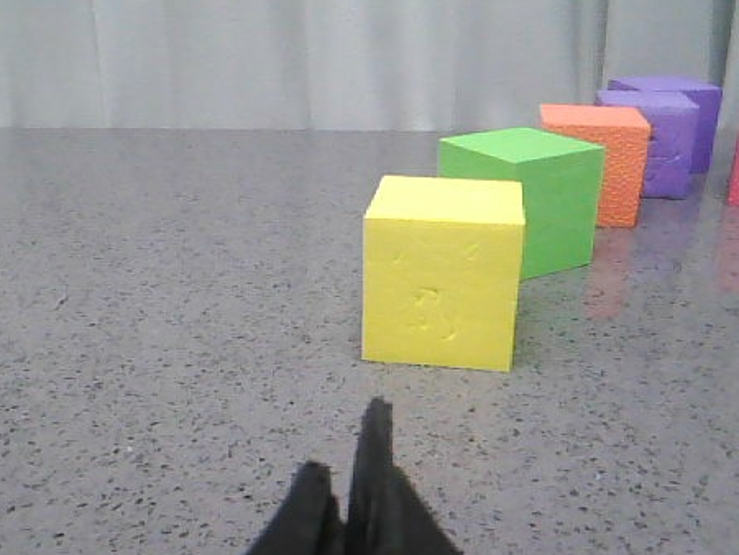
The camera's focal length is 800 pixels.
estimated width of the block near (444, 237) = 58 mm.
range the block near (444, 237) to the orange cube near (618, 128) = 212 mm.
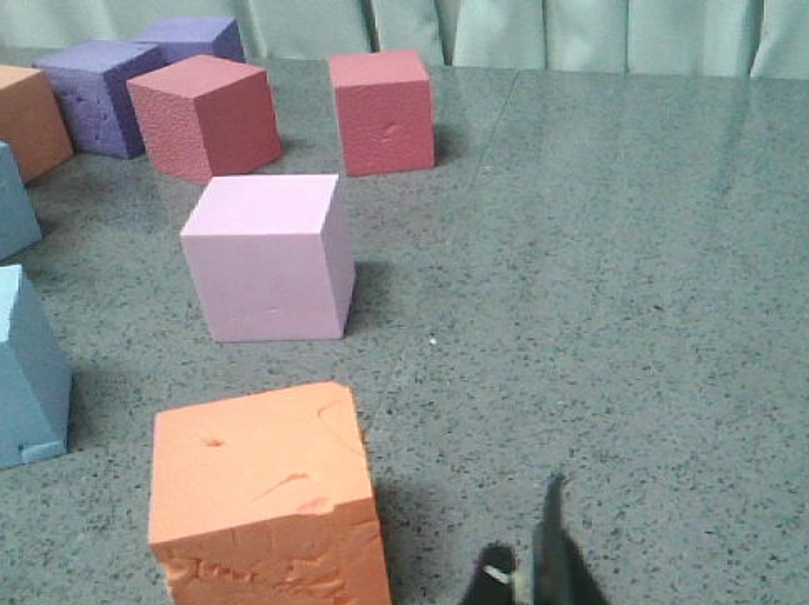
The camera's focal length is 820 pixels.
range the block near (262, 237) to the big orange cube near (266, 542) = 173 mm.
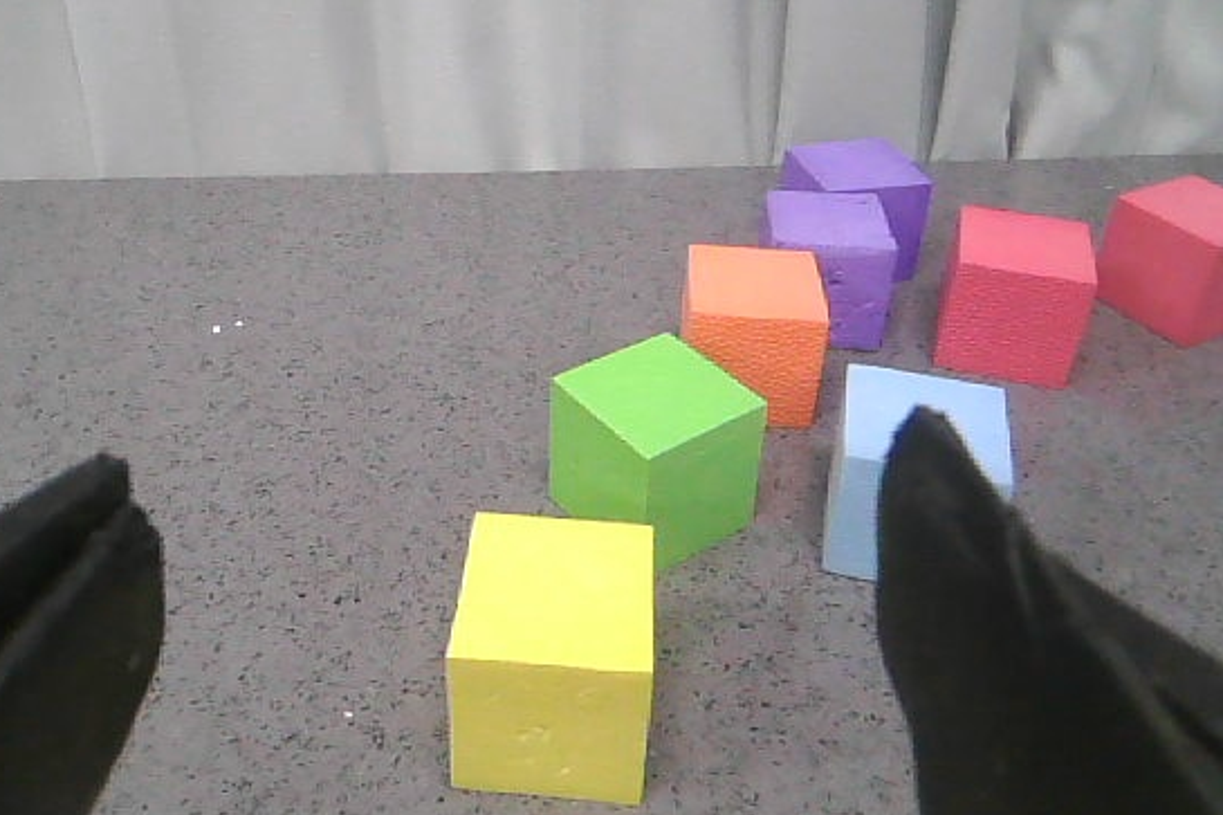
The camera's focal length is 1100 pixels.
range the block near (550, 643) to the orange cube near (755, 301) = 213 mm.
